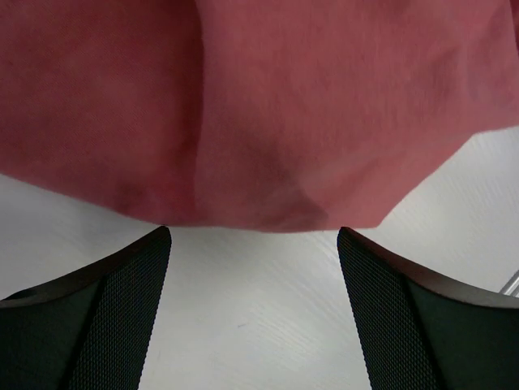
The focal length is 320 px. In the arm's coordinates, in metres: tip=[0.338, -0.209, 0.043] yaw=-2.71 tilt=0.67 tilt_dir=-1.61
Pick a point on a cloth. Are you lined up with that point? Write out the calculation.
Cloth: pixel (200, 149)
Where the gripper would land if lowered straight down: (242, 224)
Offset right in the image ≈ -0.020 m
Offset up in the image ≈ 0.039 m
Image right, in the arm's axes = (cos(yaw), sin(yaw)) = (cos(-2.71), sin(-2.71)) = (-0.908, -0.418)
Image up, in the arm's axes = (-sin(yaw), cos(yaw)) = (0.418, -0.908)
Move = offset right × image right + offset up × image up = -0.020 × (-0.908, -0.418) + 0.039 × (0.418, -0.908) = (0.034, -0.027) m
Target = tip + move = (0.338, -0.209) + (0.034, -0.027) = (0.372, -0.236) m
Distance to move = √(0.034² + (-0.027)²) = 0.043 m
Lined up (within 0.02 m)? 0.043 ≥ 0.02, so no
